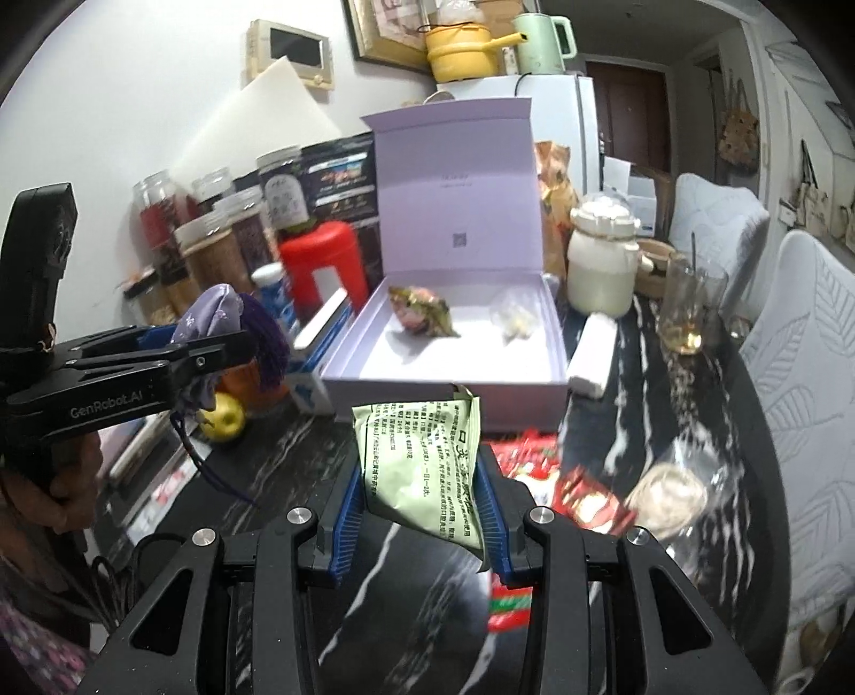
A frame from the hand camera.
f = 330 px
(1) In a left-to-right scan of the image, is the white jar met before or after the midpoint?
Solution: after
(2) A rangefinder aimed at the wrapped sweet accidentally measured the pale green packet at (422, 460) instead. Is the resulting reading for the wrapped sweet too low or too high?
Solution: too low
(3) To set a block down between the pale green packet at (422, 460) and the yellow apple in the image, which side of the yellow apple should it go on, left or right?
Solution: right
(4) If the column index for the white jar were accidentally copied from the pouch, would it be too large or too small, with columns numbered left to right?
Solution: too small
(5) In a camera coordinate system whose z axis points into the scene, would the white jar sit at a higher z than the pouch?
Solution: yes
